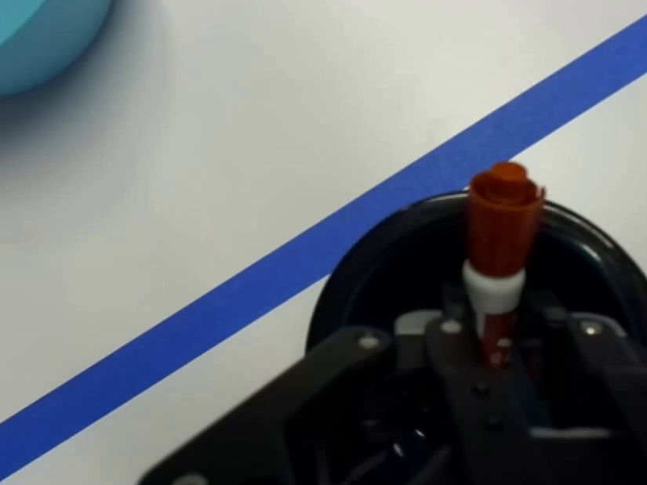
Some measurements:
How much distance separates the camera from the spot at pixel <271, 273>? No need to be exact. 11 inches
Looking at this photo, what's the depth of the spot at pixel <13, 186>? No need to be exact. 12 inches
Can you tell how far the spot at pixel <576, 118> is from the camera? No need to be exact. 10 inches
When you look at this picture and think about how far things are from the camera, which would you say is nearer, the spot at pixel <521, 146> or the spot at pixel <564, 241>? The spot at pixel <564, 241>
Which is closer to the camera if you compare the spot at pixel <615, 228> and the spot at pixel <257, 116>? The spot at pixel <615, 228>
